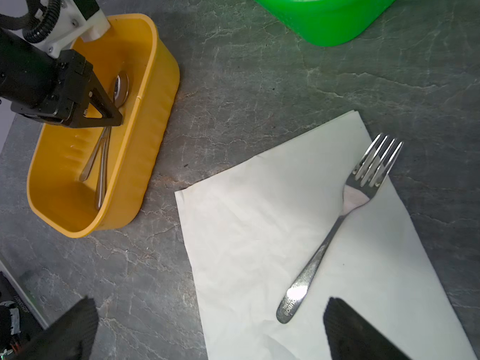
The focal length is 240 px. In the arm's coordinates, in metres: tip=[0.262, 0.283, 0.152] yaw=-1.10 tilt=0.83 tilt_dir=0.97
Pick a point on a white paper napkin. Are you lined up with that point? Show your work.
White paper napkin: at (252, 236)
Going straight down, the gripper lands at: (278, 270)
Error right in the picture: about -0.022 m
Error up in the picture: about 0.028 m
Picture right, in the arm's axes = (cos(yaw), sin(yaw)) = (cos(-1.10), sin(-1.10)) = (0.454, -0.891)
Picture up, in the arm's axes = (-sin(yaw), cos(yaw)) = (0.891, 0.454)
Move = error right * picture right + error up * picture up = -0.022 * (0.454, -0.891) + 0.028 * (0.891, 0.454) = (0.015, 0.032) m
Goal = tip + move = (0.262, 0.283) + (0.015, 0.032) = (0.277, 0.315) m
Distance to move = sqrt(0.015^2 + 0.032^2) = 0.035 m
Lined up (within 0.02 m)? 0.035 >= 0.02, so no
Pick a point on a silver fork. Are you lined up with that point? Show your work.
Silver fork: at (341, 221)
Going straight down, the gripper lands at: (278, 270)
Error right in the picture: about 0.053 m
Error up in the picture: about 0.039 m
Picture right, in the arm's axes = (cos(yaw), sin(yaw)) = (cos(-1.10), sin(-1.10)) = (0.454, -0.891)
Picture up, in the arm's axes = (-sin(yaw), cos(yaw)) = (0.891, 0.454)
Move = error right * picture right + error up * picture up = 0.053 * (0.454, -0.891) + 0.039 * (0.891, 0.454) = (0.059, -0.030) m
Goal = tip + move = (0.262, 0.283) + (0.059, -0.030) = (0.321, 0.253) m
Distance to move = sqrt(0.059^2 + (-0.030)^2) = 0.066 m
Lined up (within 0.02 m)? 0.066 >= 0.02, so no
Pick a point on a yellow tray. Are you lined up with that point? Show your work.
Yellow tray: at (146, 137)
Going straight down, the gripper lands at: (278, 270)
Error right in the picture: about -0.128 m
Error up in the picture: about 0.129 m
Picture right, in the arm's axes = (cos(yaw), sin(yaw)) = (cos(-1.10), sin(-1.10)) = (0.454, -0.891)
Picture up, in the arm's axes = (-sin(yaw), cos(yaw)) = (0.891, 0.454)
Move = error right * picture right + error up * picture up = -0.128 * (0.454, -0.891) + 0.129 * (0.891, 0.454) = (0.057, 0.173) m
Goal = tip + move = (0.262, 0.283) + (0.057, 0.173) = (0.319, 0.456) m
Distance to move = sqrt(0.057^2 + 0.173^2) = 0.182 m
Lined up (within 0.02 m)? 0.182 >= 0.02, so no
